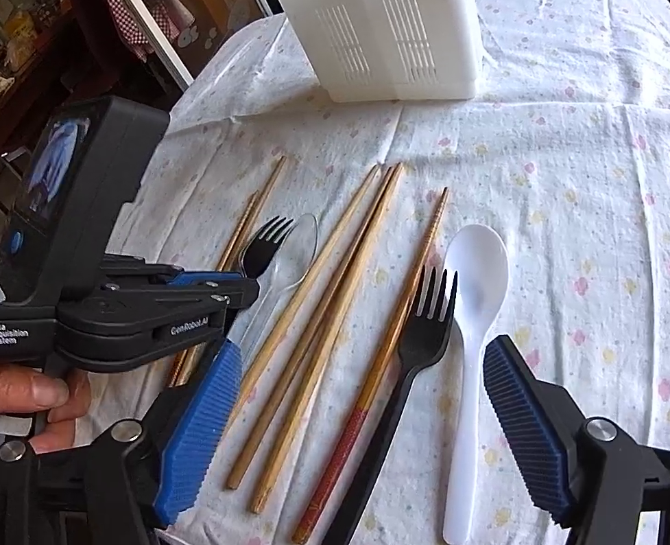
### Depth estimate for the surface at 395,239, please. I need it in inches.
Roughly 10.2 inches.

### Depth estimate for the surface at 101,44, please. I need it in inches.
Roughly 54.6 inches.

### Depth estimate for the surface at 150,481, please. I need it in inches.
Roughly 2.8 inches.

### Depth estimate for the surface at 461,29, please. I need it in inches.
Roughly 9.6 inches.

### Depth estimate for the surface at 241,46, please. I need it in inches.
Roughly 20.0 inches.

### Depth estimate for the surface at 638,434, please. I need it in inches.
Roughly 6.0 inches.

